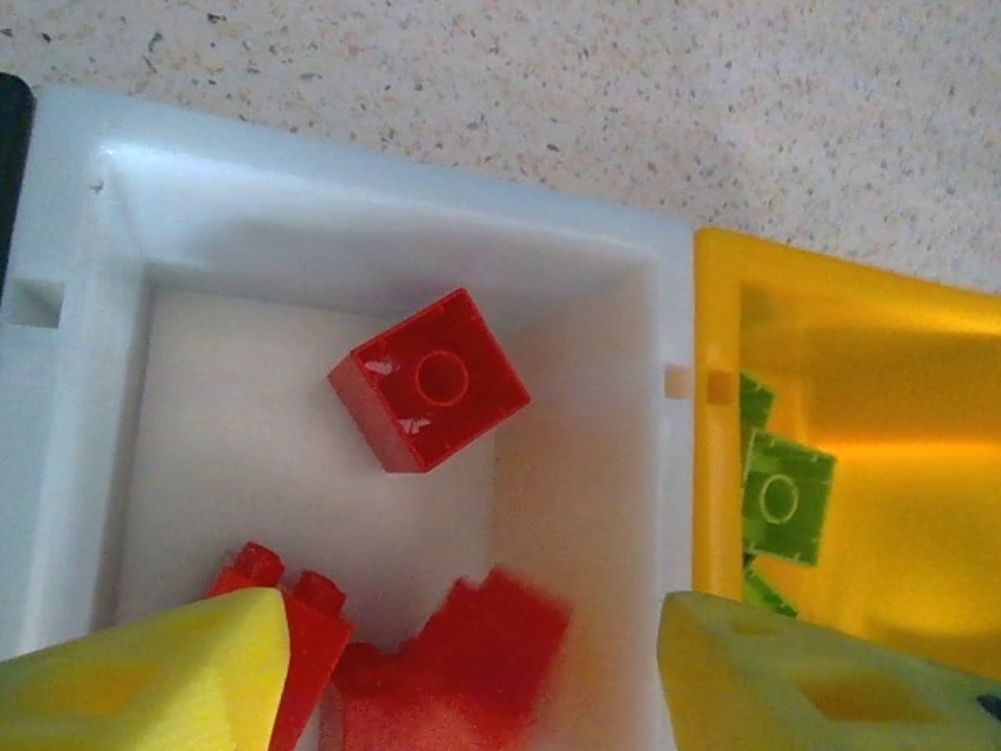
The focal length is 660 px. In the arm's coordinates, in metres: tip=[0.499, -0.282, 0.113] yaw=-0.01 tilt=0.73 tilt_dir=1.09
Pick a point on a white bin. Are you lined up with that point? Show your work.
White bin: pixel (345, 199)
Where the gripper would land, going straight down: (344, 560)
Offset right in the image: about -0.018 m
Offset up in the image: about 0.069 m
Image right, in the arm's axes = (cos(yaw), sin(yaw)) = (cos(-0.01), sin(-0.01)) = (1.000, -0.010)
Image up, in the arm's axes = (-sin(yaw), cos(yaw)) = (0.010, 1.000)
Move = offset right * image right + offset up * image up = -0.018 * (1.000, -0.010) + 0.069 * (0.010, 1.000) = (-0.017, 0.069) m
Target = tip + move = (0.499, -0.282) + (-0.017, 0.069) = (0.482, -0.213) m
Length of the move = sqrt((-0.017)^2 + 0.069^2) = 0.071 m
Lined up (within 0.02 m)? 0.071 >= 0.02, so no
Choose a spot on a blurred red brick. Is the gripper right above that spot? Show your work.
Blurred red brick: pixel (466, 662)
Where the gripper would land, going straight down: (344, 560)
Offset right in the image: about 0.024 m
Offset up in the image: about -0.022 m
Image right, in the arm's axes = (cos(yaw), sin(yaw)) = (cos(-0.01), sin(-0.01)) = (1.000, -0.010)
Image up, in the arm's axes = (-sin(yaw), cos(yaw)) = (0.010, 1.000)
Move = offset right * image right + offset up * image up = 0.024 * (1.000, -0.010) + (-0.022) * (0.010, 1.000) = (0.024, -0.022) m
Target = tip + move = (0.499, -0.282) + (0.024, -0.022) = (0.523, -0.304) m
Length of the move = sqrt(0.024^2 + (-0.022)^2) = 0.033 m
Lined up (within 0.02 m)? 0.033 >= 0.02, so no
